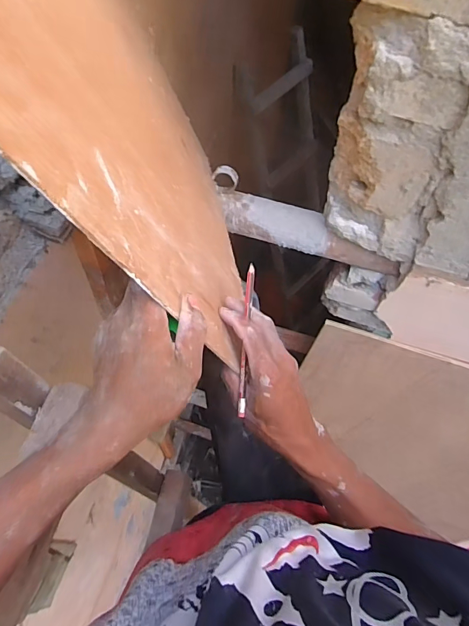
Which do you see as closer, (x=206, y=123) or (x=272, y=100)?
(x=206, y=123)

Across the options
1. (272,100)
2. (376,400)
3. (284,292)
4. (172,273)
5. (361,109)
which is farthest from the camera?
(284,292)

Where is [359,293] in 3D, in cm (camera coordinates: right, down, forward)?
(23.9, -3.7, 79.5)

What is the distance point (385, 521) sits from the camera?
426 mm

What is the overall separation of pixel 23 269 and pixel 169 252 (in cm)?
38.9

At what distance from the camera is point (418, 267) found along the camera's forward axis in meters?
0.67

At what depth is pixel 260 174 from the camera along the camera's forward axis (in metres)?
1.97

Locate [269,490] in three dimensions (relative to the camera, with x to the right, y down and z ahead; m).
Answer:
(0.050, 0.254, 0.593)

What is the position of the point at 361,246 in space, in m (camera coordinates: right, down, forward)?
(0.217, -0.113, 0.704)

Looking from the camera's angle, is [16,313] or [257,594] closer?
[257,594]

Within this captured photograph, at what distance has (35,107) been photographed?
9.15 inches

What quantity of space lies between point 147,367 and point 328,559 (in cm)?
19.2

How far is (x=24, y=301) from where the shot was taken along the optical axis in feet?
2.36

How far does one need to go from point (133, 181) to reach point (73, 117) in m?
0.07

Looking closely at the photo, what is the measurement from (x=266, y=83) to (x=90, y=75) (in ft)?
5.39

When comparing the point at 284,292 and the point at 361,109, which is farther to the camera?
the point at 284,292

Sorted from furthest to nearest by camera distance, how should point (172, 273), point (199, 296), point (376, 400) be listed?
point (376, 400) → point (199, 296) → point (172, 273)

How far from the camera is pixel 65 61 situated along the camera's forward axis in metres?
0.29

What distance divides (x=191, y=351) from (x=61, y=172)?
6.07 inches

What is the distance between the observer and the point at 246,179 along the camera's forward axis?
1.97 metres

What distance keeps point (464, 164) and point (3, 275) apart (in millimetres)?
656

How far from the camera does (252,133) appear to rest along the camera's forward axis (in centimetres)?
186.9

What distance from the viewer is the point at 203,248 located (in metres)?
0.48
